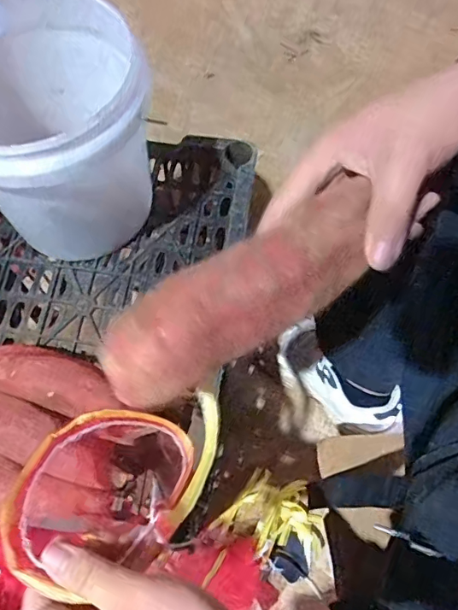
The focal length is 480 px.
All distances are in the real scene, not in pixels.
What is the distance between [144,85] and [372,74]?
32.65 inches

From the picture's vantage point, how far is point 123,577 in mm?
263

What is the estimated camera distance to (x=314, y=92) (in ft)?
3.628

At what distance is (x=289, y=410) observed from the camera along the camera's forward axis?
2.612 feet

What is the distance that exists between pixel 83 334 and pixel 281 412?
15.28 inches

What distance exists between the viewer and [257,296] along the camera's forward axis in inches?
11.03

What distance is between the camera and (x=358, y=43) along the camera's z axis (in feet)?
3.878

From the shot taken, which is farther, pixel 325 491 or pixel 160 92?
pixel 160 92

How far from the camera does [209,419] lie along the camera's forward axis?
386 mm

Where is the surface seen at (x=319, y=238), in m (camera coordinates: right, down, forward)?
(0.053, -0.037, 0.291)

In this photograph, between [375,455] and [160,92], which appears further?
[160,92]

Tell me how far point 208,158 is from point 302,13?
722 mm

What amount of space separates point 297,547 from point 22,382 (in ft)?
1.589

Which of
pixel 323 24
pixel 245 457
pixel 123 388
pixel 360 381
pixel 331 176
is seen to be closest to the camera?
pixel 123 388

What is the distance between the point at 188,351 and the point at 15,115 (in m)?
0.462

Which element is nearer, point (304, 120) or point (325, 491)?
point (325, 491)

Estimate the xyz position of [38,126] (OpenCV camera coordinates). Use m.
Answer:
(-0.232, -0.212, 0.605)

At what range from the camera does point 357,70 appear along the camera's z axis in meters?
1.112

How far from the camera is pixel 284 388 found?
0.789m

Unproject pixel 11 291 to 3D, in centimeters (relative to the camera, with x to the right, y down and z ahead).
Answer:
(-26.0, -1.3, 56.9)

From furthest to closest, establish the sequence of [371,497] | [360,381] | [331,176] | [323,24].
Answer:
[323,24] → [360,381] → [371,497] → [331,176]

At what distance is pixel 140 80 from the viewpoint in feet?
1.441

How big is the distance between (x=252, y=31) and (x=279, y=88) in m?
0.167
